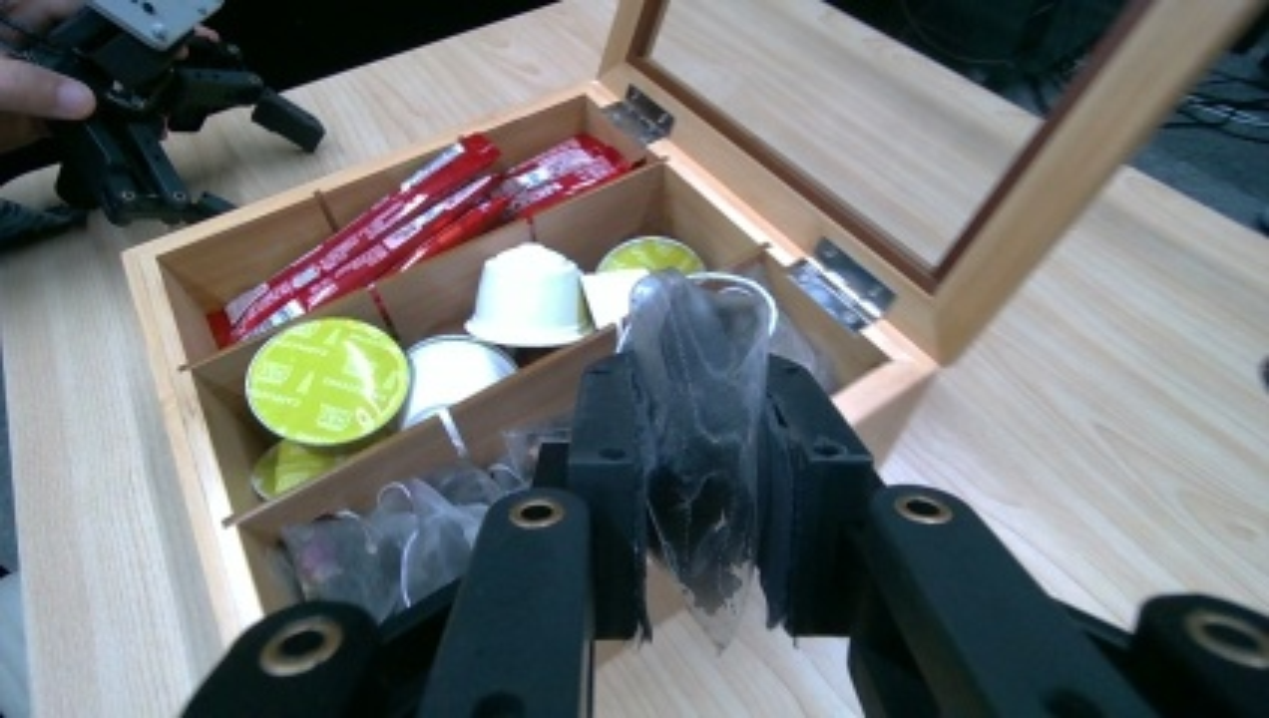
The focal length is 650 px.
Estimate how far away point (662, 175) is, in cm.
29.6
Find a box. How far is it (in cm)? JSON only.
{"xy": [716, 189], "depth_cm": 27.8}
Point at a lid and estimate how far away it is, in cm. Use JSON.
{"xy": [896, 169], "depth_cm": 23.9}
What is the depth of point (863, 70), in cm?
25.4
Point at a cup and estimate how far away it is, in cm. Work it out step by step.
Pixel: (531, 312)
Endpoints: (477, 294), (582, 294)
Apparent span = 582 - 477 = 105 px
Actual span ≈ 4.1 cm
Distance from the camera = focal length · actual span / apparent span = 650 · 4.1 / 105 = 25.4 cm
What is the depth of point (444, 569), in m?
0.196
